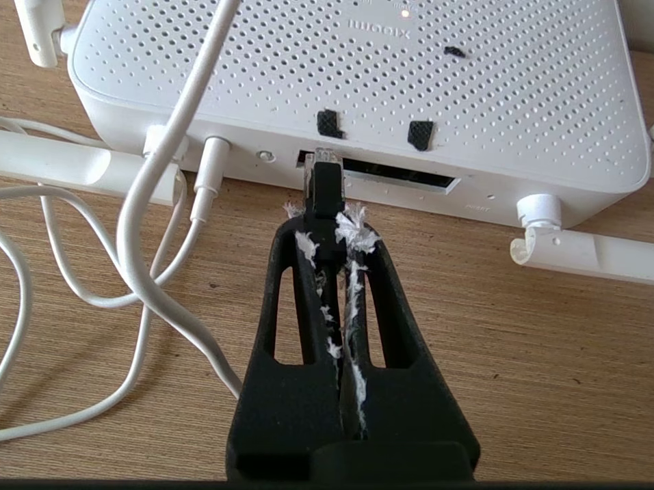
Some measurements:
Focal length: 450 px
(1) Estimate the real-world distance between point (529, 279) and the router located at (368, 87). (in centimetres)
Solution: Roughly 9.8 cm.
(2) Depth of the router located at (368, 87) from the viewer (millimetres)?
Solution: Roughly 155 mm.
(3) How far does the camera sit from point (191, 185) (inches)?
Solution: Roughly 6.7 in.
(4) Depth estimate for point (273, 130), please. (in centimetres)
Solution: Roughly 14.4 cm.
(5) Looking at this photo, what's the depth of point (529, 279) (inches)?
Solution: Roughly 7.2 in.
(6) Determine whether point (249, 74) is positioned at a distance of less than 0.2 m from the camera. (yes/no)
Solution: Yes.
